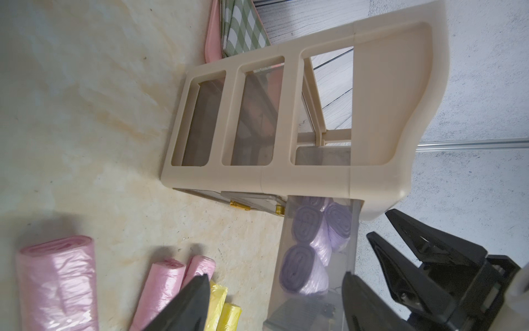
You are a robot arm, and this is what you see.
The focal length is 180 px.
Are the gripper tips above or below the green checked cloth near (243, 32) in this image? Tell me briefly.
The gripper tips appear below the green checked cloth near (243, 32) in the image.
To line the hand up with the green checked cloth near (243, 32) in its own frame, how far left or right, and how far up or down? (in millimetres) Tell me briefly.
Go 52 millimetres to the left and 156 millimetres up.
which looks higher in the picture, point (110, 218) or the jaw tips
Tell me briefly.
In the picture, point (110, 218) appears higher than the jaw tips.
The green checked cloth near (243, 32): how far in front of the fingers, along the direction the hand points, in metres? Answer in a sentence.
The gripper's remaining advance to be level with the green checked cloth near (243, 32) is 0.38 metres.
